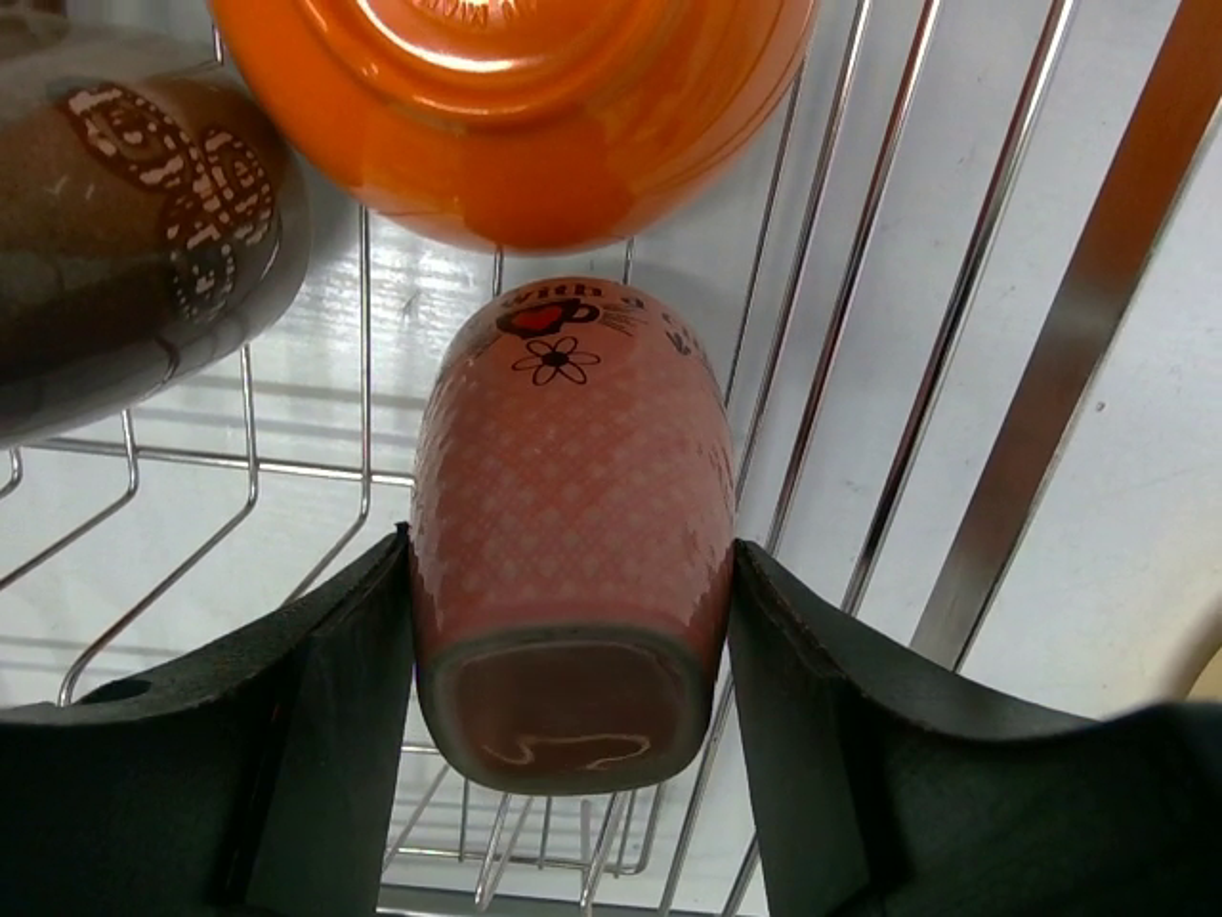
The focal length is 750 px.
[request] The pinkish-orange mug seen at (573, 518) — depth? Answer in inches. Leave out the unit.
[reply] 4.5
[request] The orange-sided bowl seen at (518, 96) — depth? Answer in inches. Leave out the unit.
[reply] 4.2
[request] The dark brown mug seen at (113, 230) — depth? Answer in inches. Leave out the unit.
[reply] 4.2
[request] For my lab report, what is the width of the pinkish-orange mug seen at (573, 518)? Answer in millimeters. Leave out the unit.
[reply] 54
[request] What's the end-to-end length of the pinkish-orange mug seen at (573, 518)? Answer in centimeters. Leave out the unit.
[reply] 9.7
